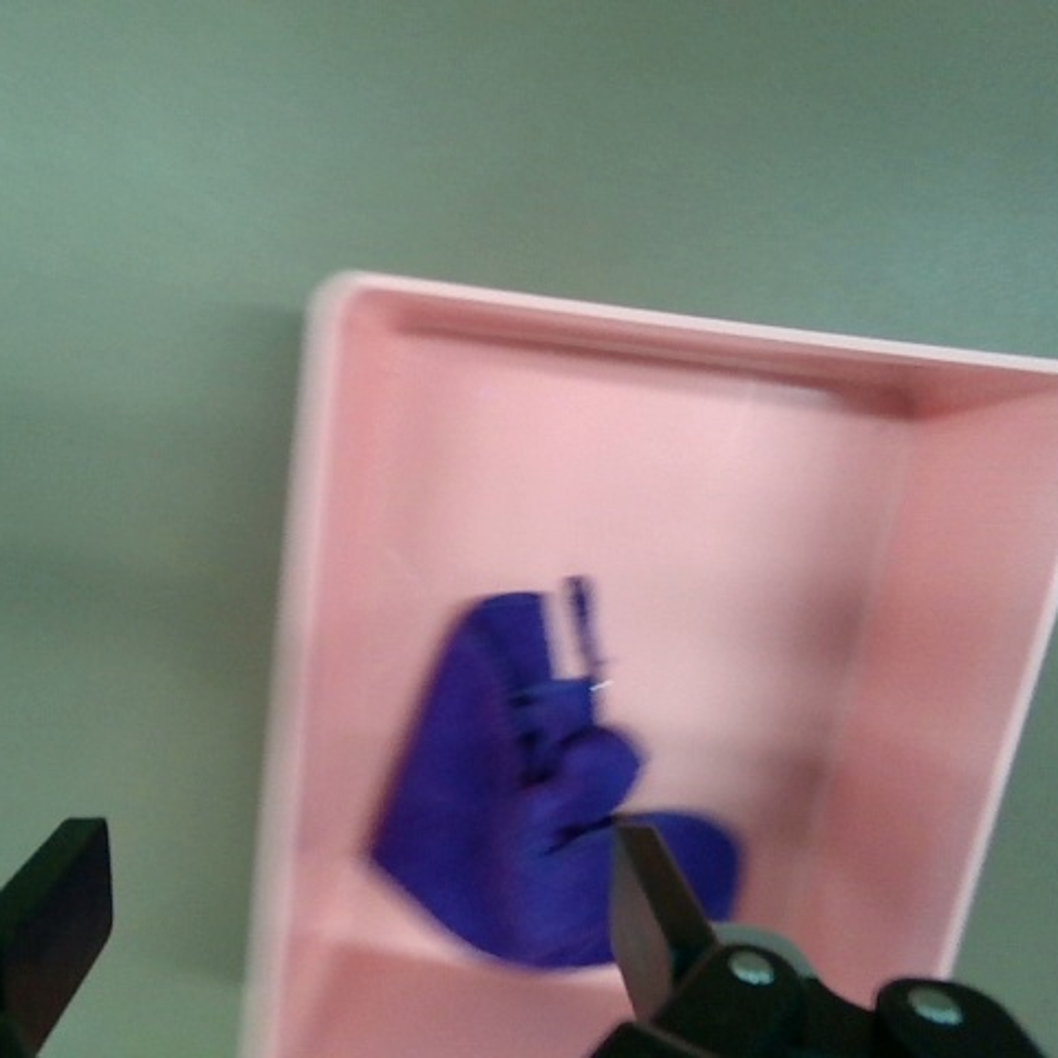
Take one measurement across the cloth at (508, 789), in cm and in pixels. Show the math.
Real span ≈ 16.7 cm
Edge pixels: (484, 951), (538, 593)
Span in the image = √((538 - 484)² + (951 - 593)²) = 362 px
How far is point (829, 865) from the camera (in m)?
0.37
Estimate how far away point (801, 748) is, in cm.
38.3
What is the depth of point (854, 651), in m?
0.37
